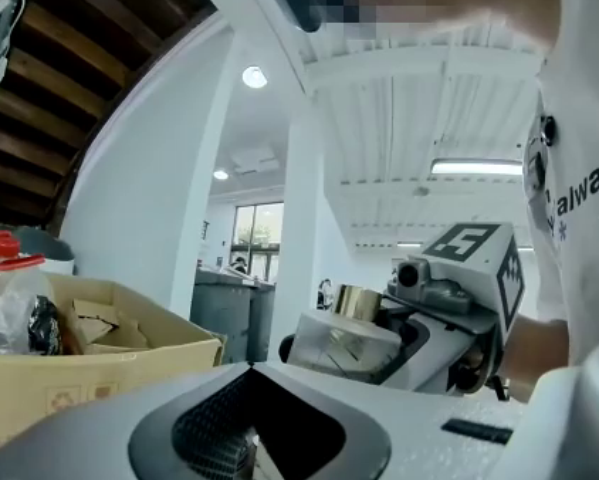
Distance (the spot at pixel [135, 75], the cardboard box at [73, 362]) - 64.0 inches
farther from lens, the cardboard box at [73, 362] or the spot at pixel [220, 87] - The spot at pixel [220, 87]
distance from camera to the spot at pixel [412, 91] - 65.0 inches
